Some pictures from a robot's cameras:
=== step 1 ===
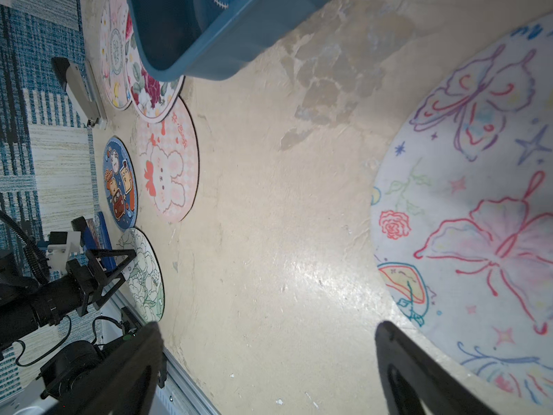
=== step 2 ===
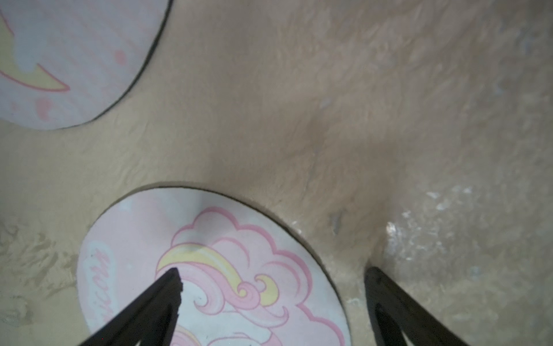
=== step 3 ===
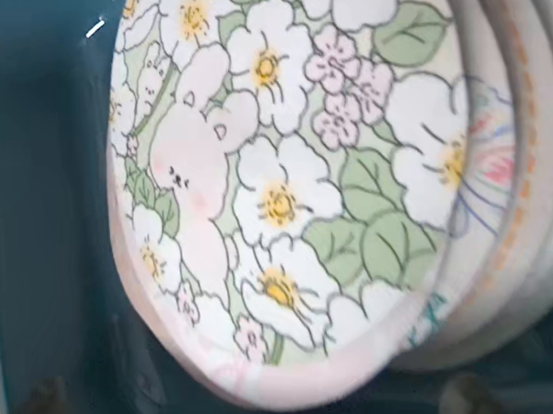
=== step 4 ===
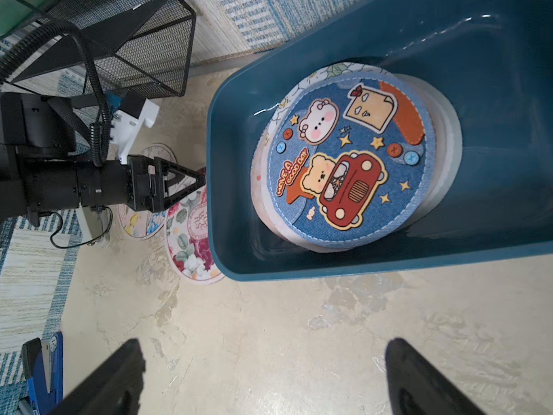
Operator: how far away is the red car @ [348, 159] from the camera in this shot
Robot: 29.5 cm
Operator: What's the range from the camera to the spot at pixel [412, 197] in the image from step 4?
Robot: 26.4 cm
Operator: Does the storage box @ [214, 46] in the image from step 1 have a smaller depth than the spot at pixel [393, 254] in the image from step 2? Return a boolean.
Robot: false
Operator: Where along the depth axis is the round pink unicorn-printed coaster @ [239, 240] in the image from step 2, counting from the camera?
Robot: 10.7 cm
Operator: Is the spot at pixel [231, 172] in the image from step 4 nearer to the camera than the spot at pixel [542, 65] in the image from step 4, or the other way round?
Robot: the spot at pixel [542, 65] in the image from step 4
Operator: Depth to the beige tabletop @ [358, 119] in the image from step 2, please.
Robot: 8.4 cm
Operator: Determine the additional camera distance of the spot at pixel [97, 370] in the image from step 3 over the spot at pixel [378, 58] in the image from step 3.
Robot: 13.3 cm
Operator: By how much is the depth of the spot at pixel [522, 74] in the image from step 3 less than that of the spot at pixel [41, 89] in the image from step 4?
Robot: 41.5 cm
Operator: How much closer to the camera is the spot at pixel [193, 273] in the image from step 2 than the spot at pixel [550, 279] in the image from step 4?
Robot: 12.0 cm
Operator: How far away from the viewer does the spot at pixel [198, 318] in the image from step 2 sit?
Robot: 12.6 cm
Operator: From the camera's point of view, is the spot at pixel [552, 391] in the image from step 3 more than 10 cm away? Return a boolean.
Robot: true
